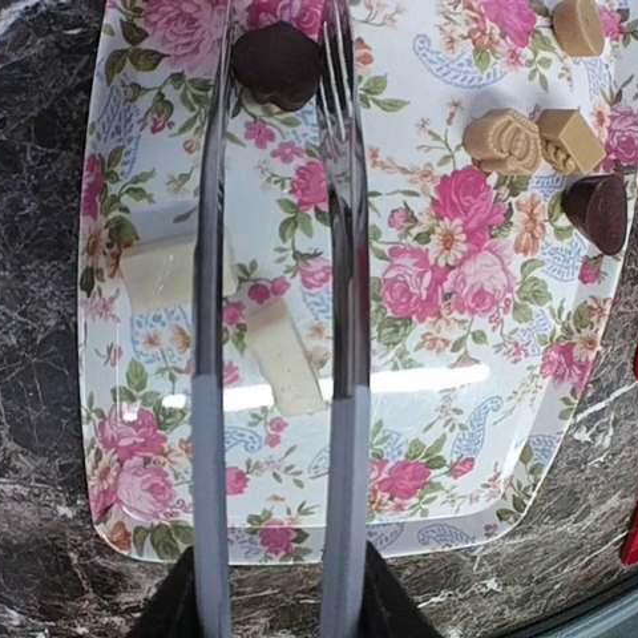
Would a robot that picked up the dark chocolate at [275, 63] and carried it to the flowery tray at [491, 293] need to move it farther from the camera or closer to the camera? Farther.
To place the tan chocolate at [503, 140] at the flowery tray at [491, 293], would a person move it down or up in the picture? Down.
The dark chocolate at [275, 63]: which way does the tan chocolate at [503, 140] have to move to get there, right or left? Left.
